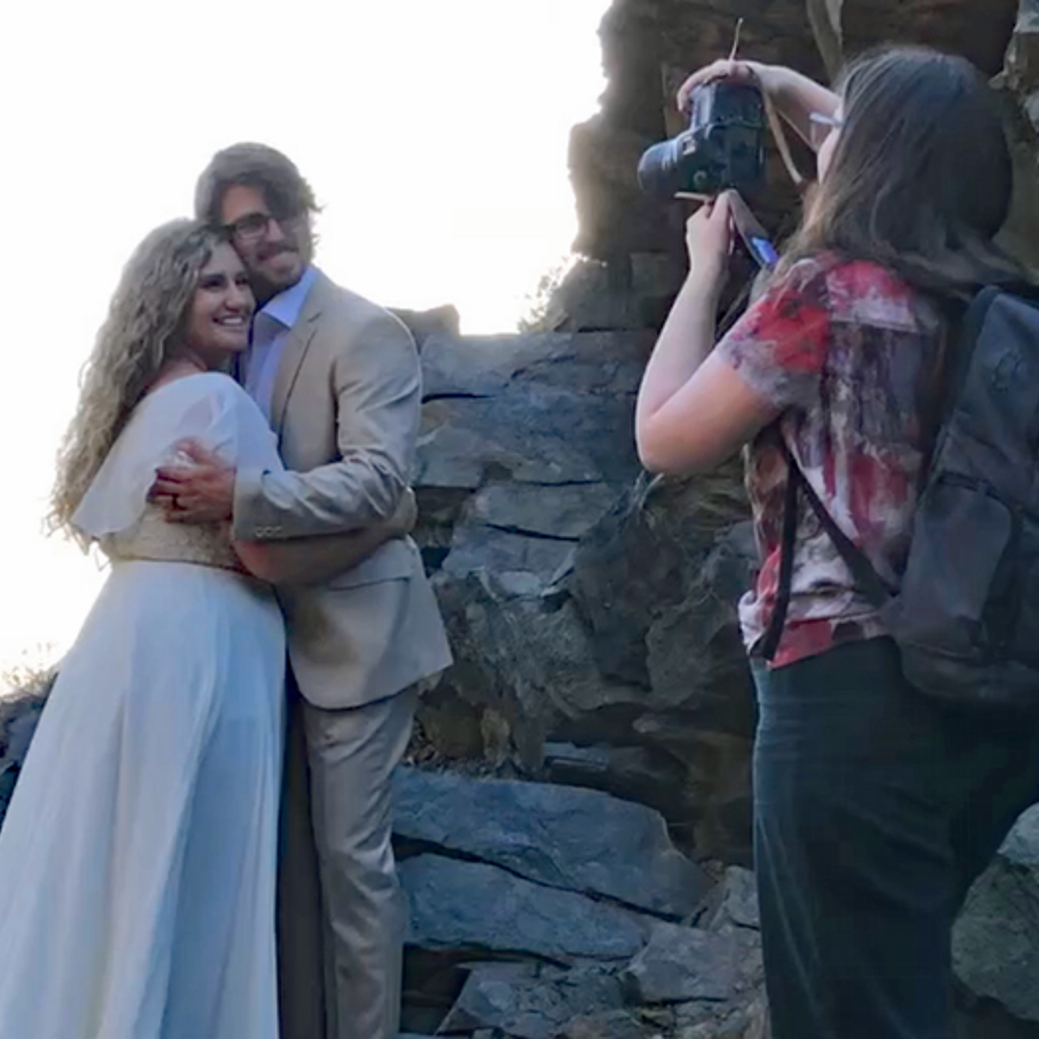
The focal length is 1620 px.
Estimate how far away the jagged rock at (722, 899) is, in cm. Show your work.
Endpoints: (726, 867), (726, 928)
Actual size ≈ 18.5 cm
Size in the image = 928 - 867 = 61 px
Distance = focal length * actual size / size in the image = 1620 * 18.5 / 61 = 491.3 cm
